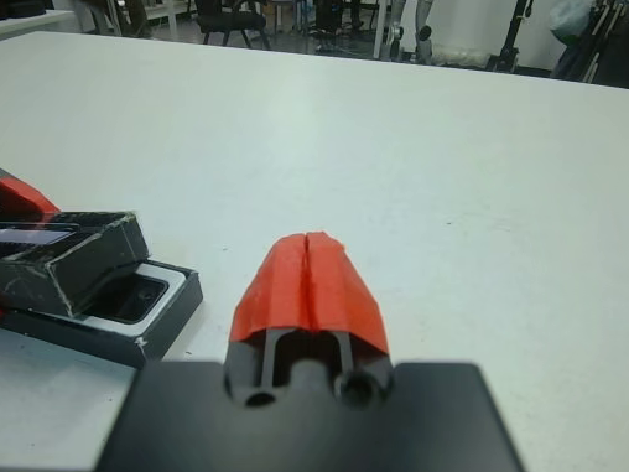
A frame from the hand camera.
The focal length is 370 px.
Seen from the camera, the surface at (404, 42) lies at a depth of 273.2 cm.
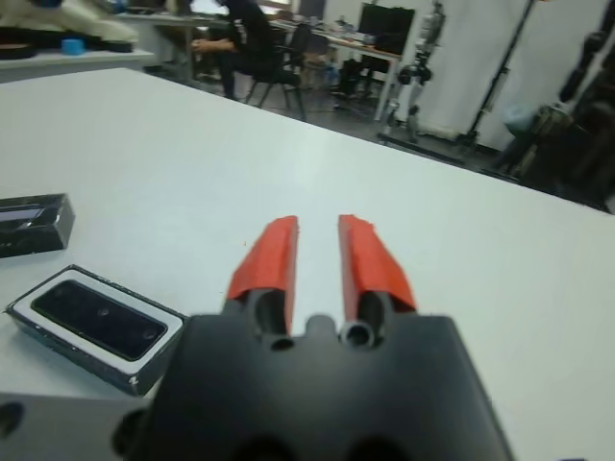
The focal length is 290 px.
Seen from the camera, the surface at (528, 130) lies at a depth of 212.7 cm.
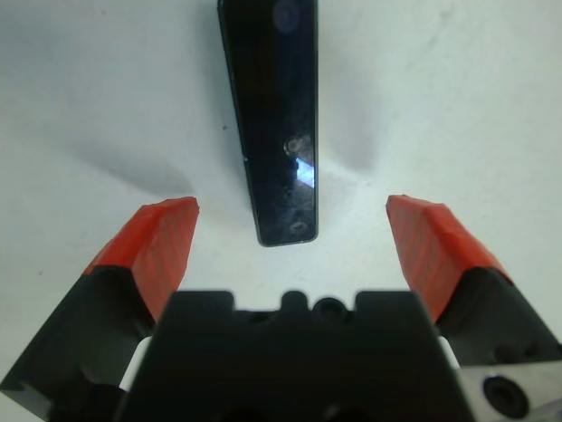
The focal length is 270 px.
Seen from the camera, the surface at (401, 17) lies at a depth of 9.0 cm.
